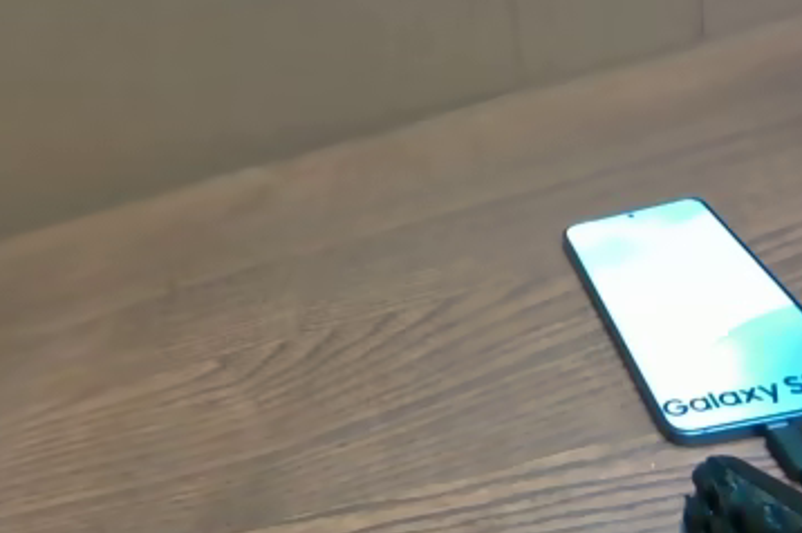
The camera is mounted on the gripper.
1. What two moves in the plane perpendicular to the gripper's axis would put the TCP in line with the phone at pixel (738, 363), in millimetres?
Shift 179 mm to the right and 103 mm down.
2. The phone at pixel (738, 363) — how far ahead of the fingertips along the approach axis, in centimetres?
About 17.2 cm, forward only.
